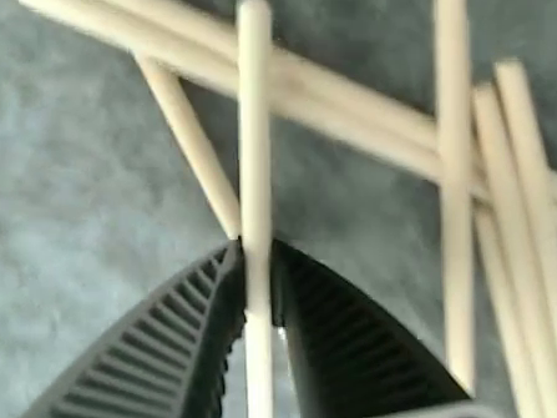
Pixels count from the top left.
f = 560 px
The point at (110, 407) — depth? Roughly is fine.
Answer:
approx. 9 centimeters
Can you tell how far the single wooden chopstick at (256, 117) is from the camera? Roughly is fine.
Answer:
approx. 11 centimeters
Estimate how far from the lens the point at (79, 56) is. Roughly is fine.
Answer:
approx. 12 centimeters
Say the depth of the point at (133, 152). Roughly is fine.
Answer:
approx. 13 centimeters
